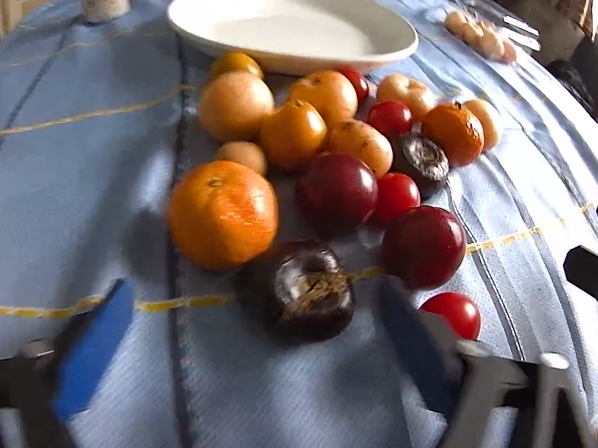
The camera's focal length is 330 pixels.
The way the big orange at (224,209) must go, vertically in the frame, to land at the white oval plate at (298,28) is up.
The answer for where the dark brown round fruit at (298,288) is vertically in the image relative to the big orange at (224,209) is down.
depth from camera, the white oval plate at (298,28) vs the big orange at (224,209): farther
